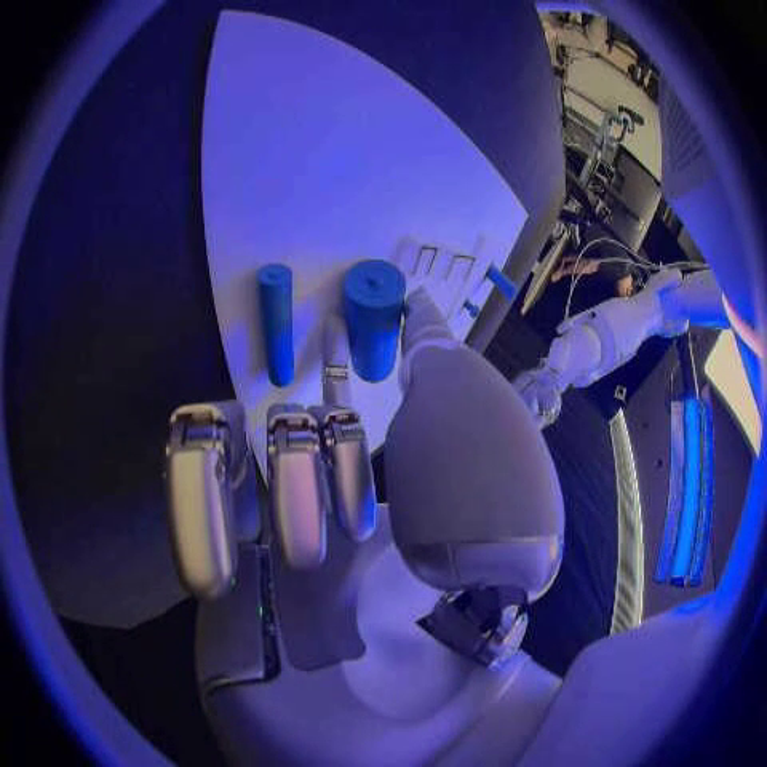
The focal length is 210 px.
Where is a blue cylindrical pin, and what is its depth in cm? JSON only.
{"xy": [275, 280], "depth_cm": 7.2}
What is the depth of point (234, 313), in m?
0.082
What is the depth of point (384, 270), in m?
0.117
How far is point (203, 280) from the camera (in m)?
0.066
